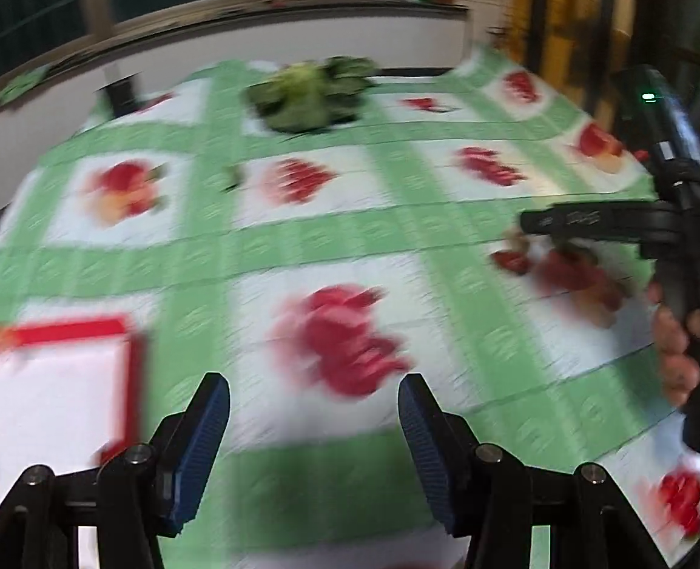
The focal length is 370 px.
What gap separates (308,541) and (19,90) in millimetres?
1483

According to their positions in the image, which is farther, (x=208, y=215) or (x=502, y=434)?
(x=208, y=215)

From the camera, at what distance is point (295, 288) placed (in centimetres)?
25.8

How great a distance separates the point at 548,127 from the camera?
455 millimetres

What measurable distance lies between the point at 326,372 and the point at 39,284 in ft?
0.85

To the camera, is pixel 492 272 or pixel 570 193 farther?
pixel 570 193

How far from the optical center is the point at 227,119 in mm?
426

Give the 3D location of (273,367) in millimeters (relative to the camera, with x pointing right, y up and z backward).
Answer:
(-44, -49, -214)

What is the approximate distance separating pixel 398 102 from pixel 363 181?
24.9 cm

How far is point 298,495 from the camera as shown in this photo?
0.531 feet

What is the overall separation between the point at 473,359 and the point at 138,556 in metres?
0.21

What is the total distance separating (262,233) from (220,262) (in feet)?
0.15

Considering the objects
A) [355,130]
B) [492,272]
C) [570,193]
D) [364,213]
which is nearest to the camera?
[492,272]

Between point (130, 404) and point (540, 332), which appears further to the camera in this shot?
point (540, 332)

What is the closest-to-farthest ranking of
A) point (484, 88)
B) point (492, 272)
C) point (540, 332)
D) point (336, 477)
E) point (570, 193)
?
point (336, 477)
point (540, 332)
point (492, 272)
point (570, 193)
point (484, 88)

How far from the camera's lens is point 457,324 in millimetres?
235

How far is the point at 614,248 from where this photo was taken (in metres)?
0.29

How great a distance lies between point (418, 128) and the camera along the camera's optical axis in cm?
44.8

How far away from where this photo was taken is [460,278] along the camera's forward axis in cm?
26.4

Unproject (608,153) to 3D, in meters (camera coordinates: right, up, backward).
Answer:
(0.340, 0.166, -0.380)

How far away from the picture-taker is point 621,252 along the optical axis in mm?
287

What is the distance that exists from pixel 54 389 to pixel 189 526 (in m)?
0.13

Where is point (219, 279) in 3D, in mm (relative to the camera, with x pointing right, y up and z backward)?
(-96, 3, -264)
